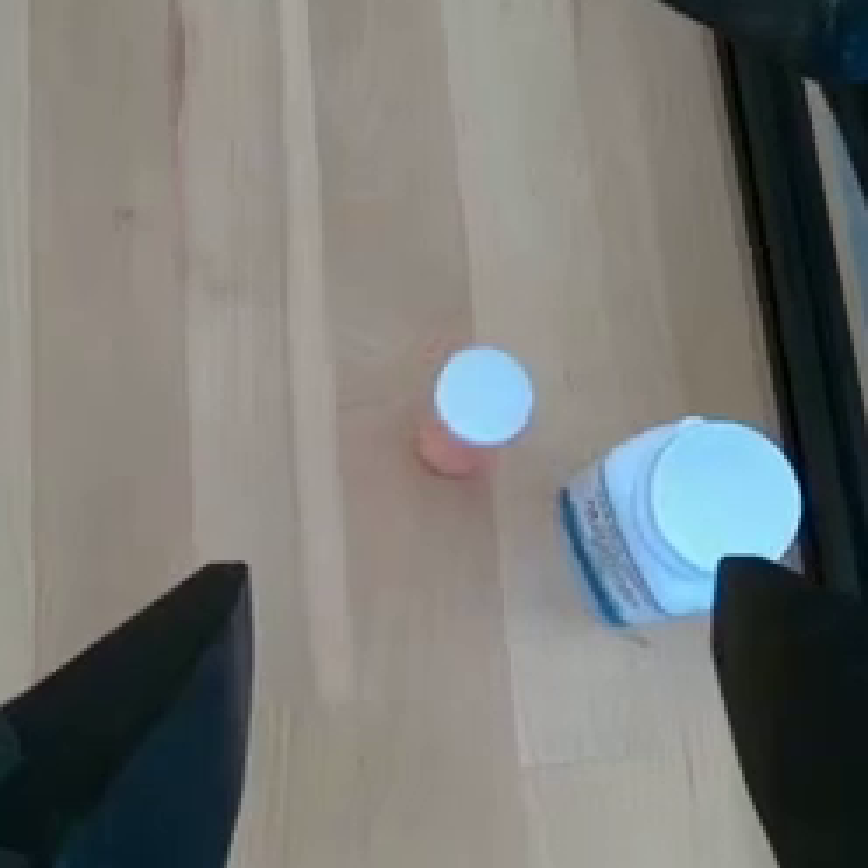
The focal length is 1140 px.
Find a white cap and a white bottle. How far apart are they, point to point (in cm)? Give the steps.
White cap: pixel (481, 397), depth ≈ 30.5 cm
White bottle: pixel (684, 502), depth ≈ 28.1 cm
Difference in the image plane ≈ 5.5 cm
Depth difference = 30.5 - 28.1 = 2.4 cm
Straight-line distance = sqrt(difference in the image plane^2 + depth difference^2) = sqrt(5.5^2 + 2.4^2) = 6.0 cm
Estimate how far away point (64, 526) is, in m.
0.346
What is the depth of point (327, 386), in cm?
36.6
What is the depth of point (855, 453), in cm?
36.1
